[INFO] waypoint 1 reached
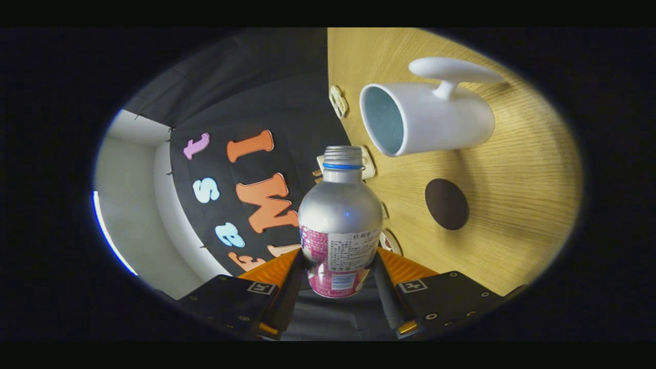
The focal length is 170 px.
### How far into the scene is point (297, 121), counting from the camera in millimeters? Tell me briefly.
About 724mm.

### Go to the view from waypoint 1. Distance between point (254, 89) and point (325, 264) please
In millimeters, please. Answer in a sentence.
It's about 945mm.

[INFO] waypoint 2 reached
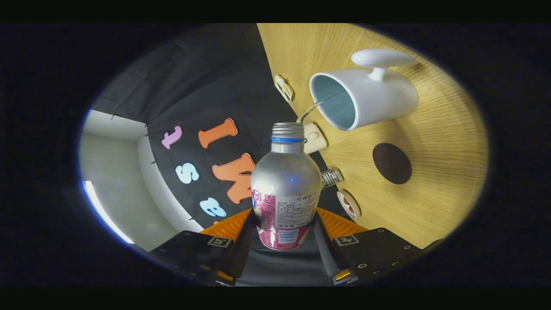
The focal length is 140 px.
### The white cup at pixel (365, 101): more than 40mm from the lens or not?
yes

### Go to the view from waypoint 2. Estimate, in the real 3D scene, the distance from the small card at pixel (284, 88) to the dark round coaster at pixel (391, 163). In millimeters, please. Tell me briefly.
approx 476mm

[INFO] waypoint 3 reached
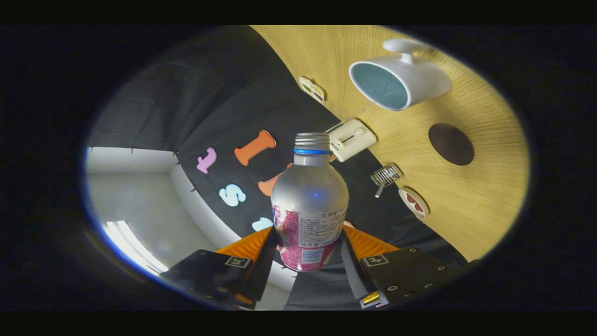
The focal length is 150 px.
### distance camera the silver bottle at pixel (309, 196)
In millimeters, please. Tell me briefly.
98mm, roughly.

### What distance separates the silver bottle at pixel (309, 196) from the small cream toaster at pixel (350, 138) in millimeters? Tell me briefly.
Straight line: 381mm.

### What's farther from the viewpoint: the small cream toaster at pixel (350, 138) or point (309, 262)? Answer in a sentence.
My answer is the small cream toaster at pixel (350, 138).

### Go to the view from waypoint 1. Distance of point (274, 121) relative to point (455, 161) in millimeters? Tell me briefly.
Looks like 772mm.

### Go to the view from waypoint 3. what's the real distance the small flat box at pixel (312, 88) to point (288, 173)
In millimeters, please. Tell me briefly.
Estimated: 543mm.

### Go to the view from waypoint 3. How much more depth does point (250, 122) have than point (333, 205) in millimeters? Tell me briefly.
Close to 664mm.

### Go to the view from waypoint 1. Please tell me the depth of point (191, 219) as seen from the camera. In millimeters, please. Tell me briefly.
About 807mm.

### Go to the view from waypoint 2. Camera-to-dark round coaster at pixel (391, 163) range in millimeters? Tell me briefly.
Depth: 205mm.

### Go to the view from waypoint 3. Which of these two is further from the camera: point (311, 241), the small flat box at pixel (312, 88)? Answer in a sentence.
The small flat box at pixel (312, 88) is further away.

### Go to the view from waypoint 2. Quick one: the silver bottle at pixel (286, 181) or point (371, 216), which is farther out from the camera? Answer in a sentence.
It's point (371, 216).

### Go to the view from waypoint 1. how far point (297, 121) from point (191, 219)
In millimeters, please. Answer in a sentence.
I get 974mm.

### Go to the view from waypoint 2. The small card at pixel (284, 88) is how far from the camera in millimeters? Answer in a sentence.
That's 485mm.

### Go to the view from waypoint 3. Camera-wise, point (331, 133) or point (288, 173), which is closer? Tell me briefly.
Closer: point (288, 173)

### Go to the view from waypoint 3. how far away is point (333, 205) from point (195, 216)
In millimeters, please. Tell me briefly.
Estimated: 1845mm.

